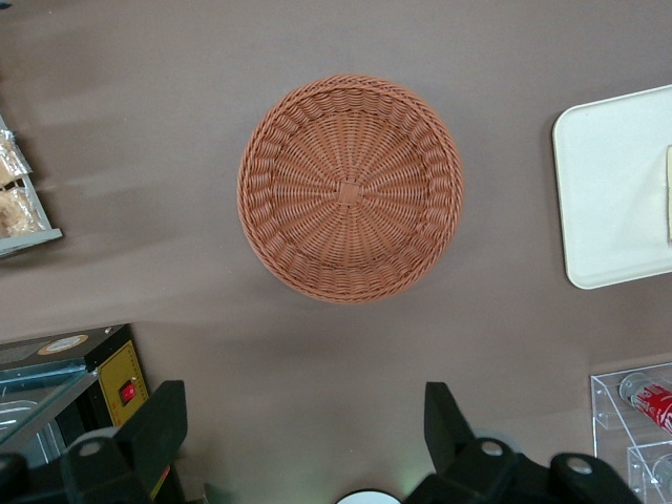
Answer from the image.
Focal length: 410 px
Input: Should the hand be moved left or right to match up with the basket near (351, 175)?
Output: Right
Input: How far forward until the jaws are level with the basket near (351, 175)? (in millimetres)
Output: 423 mm
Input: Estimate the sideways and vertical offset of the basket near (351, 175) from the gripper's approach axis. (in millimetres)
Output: Right 32 mm, up 97 mm
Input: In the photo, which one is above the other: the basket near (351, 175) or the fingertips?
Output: The basket near (351, 175)
